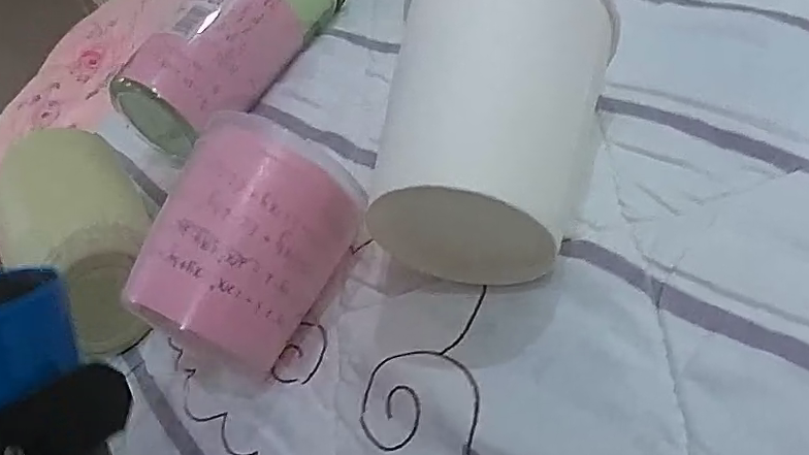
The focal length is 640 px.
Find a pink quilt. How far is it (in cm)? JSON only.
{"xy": [69, 86], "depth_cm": 98.7}
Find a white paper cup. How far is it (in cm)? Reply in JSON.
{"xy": [511, 34], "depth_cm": 16.0}
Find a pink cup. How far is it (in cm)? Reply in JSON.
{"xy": [259, 221], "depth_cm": 17.5}
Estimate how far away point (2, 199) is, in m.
0.233
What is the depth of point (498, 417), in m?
0.162
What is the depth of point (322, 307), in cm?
20.9
